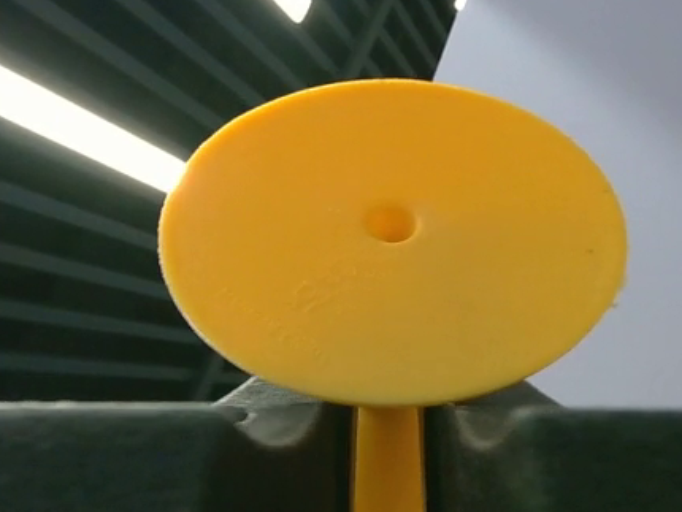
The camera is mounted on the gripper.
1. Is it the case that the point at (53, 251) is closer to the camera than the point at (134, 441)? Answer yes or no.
no
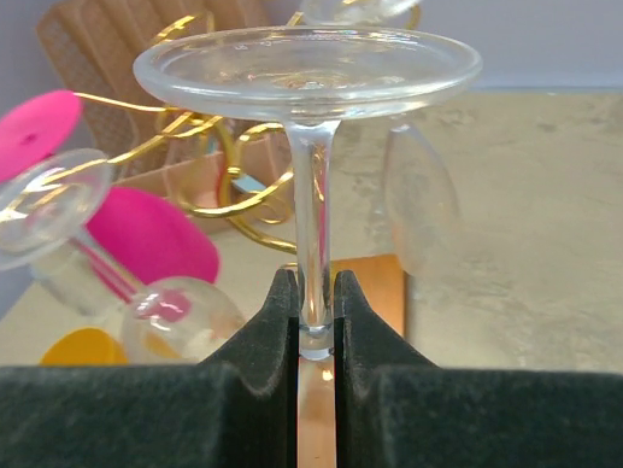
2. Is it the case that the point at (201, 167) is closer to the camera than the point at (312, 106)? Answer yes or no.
no
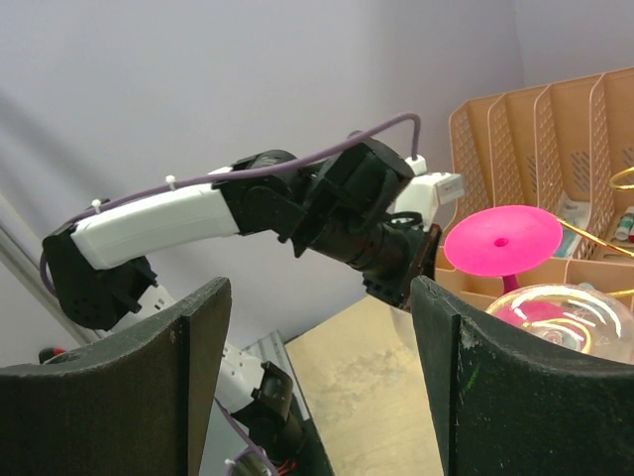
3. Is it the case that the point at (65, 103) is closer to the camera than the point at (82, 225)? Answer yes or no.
no
